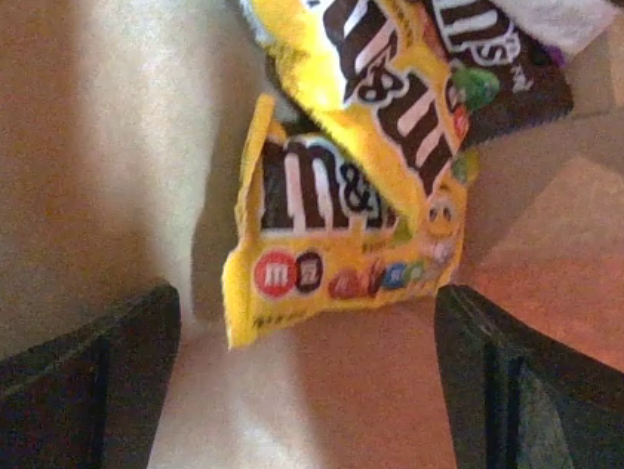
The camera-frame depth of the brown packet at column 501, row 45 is 182 mm.
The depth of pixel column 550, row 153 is 226 mm.
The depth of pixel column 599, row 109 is 215 mm.
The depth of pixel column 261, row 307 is 148 mm.
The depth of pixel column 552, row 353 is 93 mm.
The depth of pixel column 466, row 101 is 188 mm.
